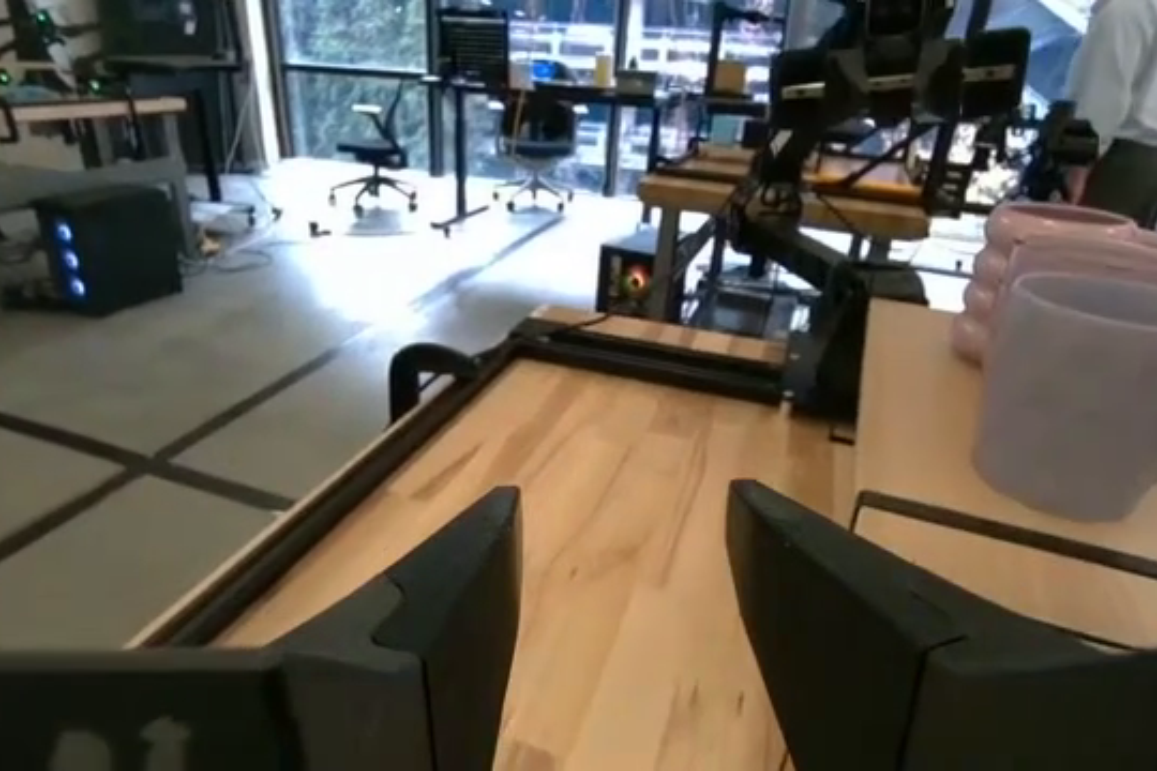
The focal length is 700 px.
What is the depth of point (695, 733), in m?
0.389
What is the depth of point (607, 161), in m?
4.613
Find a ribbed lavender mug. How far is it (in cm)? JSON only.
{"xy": [1110, 365], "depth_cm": 29.0}
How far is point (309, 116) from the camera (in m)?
5.023
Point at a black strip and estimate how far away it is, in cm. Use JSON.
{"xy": [915, 510], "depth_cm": 33.6}
